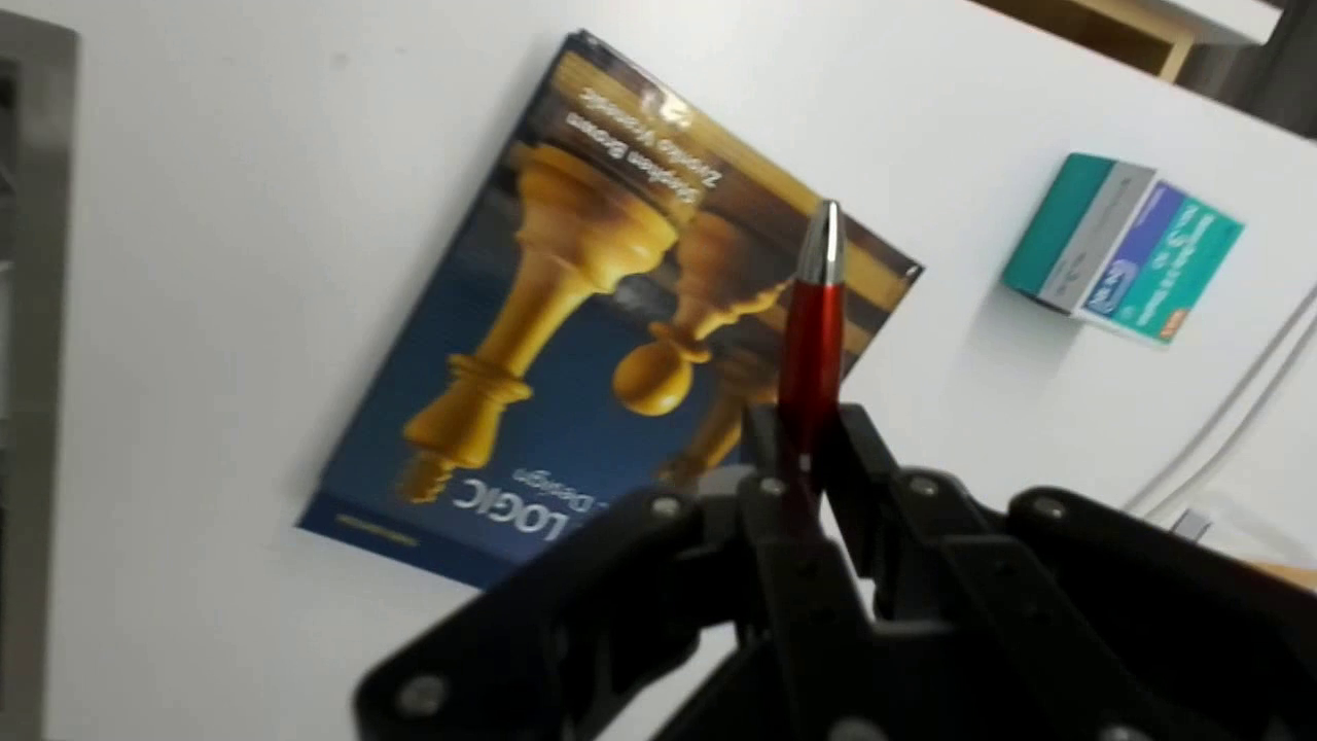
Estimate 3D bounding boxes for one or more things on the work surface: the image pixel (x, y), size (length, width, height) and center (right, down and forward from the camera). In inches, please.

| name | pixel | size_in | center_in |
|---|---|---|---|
| teal box | [1116, 246] | [2.9, 2.7, 2.3] | [9.1, -2.4, 15.2] |

